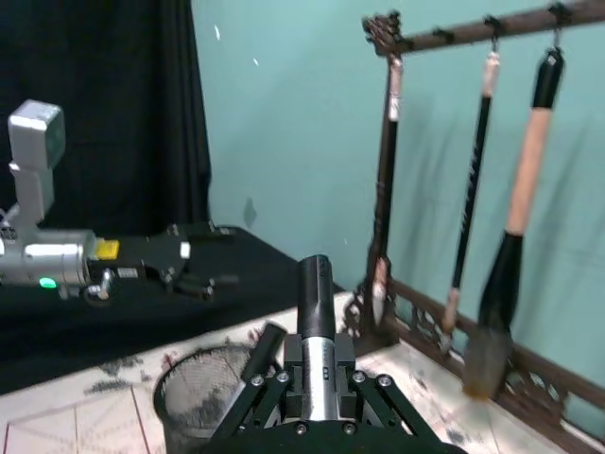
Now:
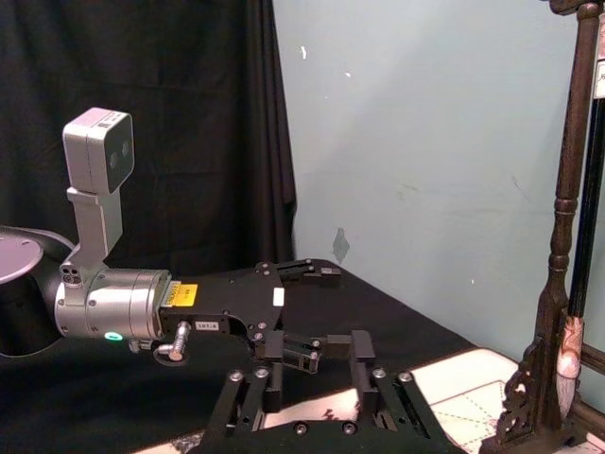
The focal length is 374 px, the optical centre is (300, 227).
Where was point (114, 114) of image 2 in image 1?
[48, 108]
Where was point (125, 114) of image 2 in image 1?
[57, 109]
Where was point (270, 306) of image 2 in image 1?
[179, 258]
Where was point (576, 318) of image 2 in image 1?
[381, 259]
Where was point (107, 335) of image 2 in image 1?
[41, 281]
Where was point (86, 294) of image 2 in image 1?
[22, 248]
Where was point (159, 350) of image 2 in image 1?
[88, 290]
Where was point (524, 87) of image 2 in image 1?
[378, 94]
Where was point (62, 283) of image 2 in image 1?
[1, 239]
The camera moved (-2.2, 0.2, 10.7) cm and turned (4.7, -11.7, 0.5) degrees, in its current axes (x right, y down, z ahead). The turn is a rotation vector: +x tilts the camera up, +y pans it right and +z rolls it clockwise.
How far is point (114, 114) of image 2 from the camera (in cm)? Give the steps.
In image 1: (48, 108)
Lens distortion: small
Corrected for the turn = (48, 108) rotated by (-4.7, 11.7, -0.5) degrees = (150, 153)
Disparity in y = 153 − 114 = 39 px
Pixels from centre = 153 − 227 = -74 px
Depth = (focal length × move down − pixels from centre × move ahead) / disparity = (374 × 0.2 − (-74) × 10.7) / 39 = (74.8 − (-791.8)) / 39 = 866.6 / 39 = 22.2 cm
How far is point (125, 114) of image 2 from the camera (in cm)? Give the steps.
In image 1: (57, 109)
Lens distortion: small
Corrected for the turn = (57, 109) rotated by (-4.7, 11.7, -0.5) degrees = (157, 153)
Disparity in y = 153 − 114 = 39 px
Pixels from centre = 153 − 227 = -74 px
Depth = (focal length × move down − pixels from centre × move ahead) / disparity = (374 × 0.2 − (-74) × 10.7) / 39 = (74.8 − (-791.8)) / 39 = 866.6 / 39 = 22.2 cm
